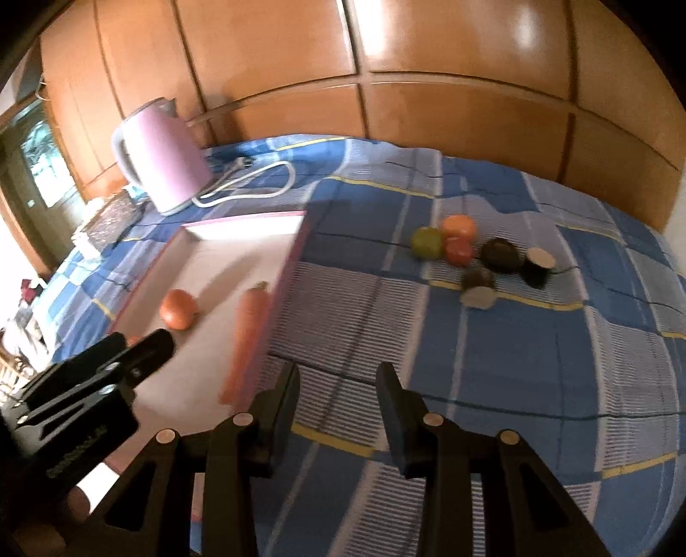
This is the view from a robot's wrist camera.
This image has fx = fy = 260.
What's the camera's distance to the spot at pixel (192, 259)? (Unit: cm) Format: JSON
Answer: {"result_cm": 30.0}
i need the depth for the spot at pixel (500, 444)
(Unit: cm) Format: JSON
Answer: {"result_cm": 6.0}
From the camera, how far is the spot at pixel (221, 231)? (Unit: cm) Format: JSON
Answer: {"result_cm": 30.9}
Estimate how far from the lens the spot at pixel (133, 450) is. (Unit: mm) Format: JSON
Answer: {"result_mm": 145}
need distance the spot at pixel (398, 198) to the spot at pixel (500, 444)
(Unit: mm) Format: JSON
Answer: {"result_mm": 316}
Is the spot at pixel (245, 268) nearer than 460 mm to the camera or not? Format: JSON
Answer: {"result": true}
